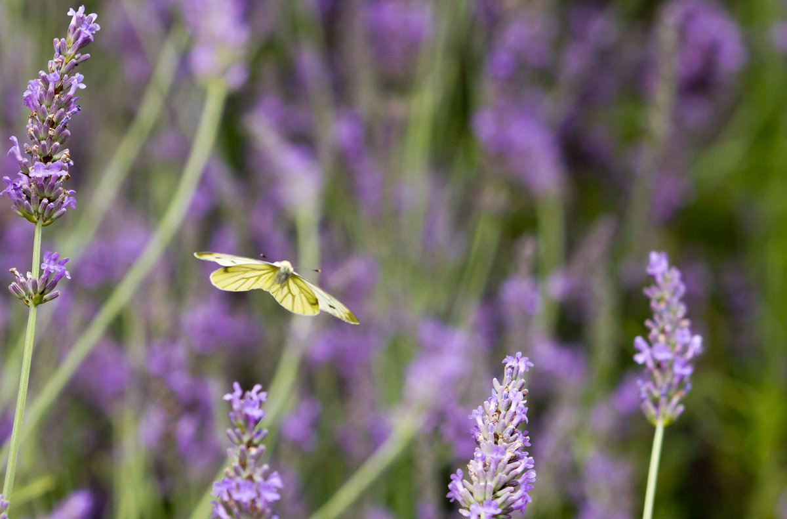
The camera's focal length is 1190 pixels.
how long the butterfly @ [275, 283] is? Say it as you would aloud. two inches
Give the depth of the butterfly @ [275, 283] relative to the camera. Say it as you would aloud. twelve inches
